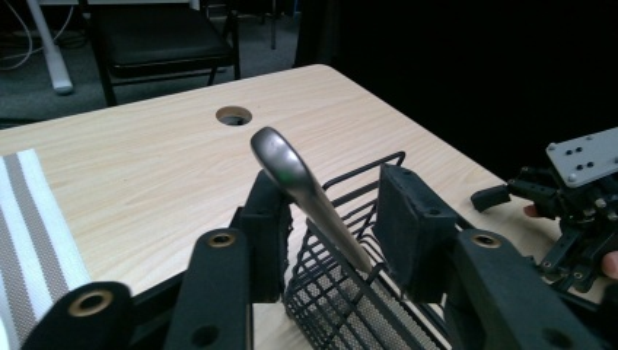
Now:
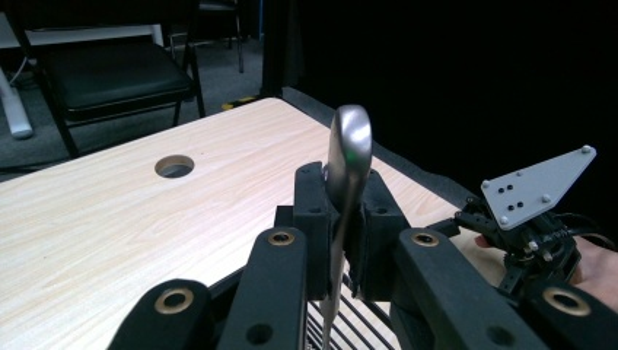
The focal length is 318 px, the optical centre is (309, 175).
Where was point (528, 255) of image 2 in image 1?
[588, 218]
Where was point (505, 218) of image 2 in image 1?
[573, 175]
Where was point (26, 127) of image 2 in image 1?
[68, 84]
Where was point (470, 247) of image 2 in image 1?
[517, 216]
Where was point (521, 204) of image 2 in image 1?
[591, 164]
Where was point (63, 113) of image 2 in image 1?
[109, 69]
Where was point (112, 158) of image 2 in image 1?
[176, 102]
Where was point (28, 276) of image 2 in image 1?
[113, 193]
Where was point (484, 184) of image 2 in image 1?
[550, 147]
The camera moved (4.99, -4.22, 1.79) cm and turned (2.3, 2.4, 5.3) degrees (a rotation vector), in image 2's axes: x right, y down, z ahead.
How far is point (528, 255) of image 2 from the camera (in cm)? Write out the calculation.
In image 1: (588, 218)
Lens distortion: small
Without the rotation = (588, 218) rotated by (-2.3, -2.4, -5.3) degrees = (570, 205)
Shift in y = 205 - 255 = -50 px
Pixels from centre = 205 - 175 = 30 px
Depth = (focal length · move down - pixels from centre · move ahead) / shift = (318 · (-4.22) - 30 · 1.79) / (-50) = (-1341.96 - 53.7) / (-50) = -1395.66 / (-50) = 27.9 cm
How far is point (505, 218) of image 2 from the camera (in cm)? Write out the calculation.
In image 1: (573, 175)
Lens distortion: small
Without the rotation = (573, 175) rotated by (-2.3, -2.4, -5.3) degrees = (551, 165)
Shift in y = 165 - 218 = -53 px
Pixels from centre = 165 - 175 = -10 px
Depth = (focal length · move down - pixels from centre · move ahead) / shift = (318 · (-4.22) - (-10) · 1.79) / (-53) = (-1341.96 - (-17.9)) / (-53) = -1324.06 / (-53) = 25.0 cm
